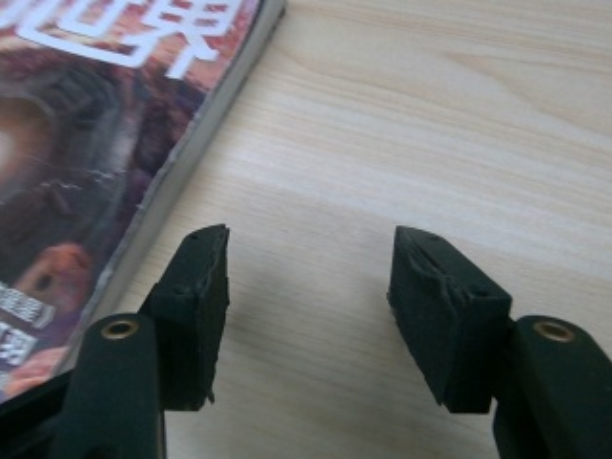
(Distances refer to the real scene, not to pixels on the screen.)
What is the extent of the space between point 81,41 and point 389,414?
0.162 m

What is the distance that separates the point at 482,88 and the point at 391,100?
0.031 metres

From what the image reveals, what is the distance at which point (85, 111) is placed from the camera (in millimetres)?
134

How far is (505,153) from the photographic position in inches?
5.30

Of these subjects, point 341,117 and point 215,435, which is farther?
point 341,117

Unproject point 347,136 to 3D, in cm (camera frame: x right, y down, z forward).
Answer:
(1.3, -3.0, 13.8)

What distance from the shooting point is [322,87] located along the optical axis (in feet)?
0.480

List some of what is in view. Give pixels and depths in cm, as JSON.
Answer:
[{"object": "magazine", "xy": [12, 144], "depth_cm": 12.8}]

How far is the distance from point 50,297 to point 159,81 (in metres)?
0.078

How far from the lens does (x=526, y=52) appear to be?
0.153 metres

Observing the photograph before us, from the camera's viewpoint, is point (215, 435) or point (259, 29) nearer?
point (215, 435)

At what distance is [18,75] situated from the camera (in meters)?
0.141

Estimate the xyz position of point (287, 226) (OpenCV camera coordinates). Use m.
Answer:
(-0.006, -0.001, 0.124)

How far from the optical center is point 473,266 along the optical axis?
0.255ft

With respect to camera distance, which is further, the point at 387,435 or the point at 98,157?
the point at 98,157

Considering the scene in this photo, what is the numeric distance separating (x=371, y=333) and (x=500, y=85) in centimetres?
9.7

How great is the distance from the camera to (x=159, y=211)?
12.3cm

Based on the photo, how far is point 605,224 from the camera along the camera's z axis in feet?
0.409
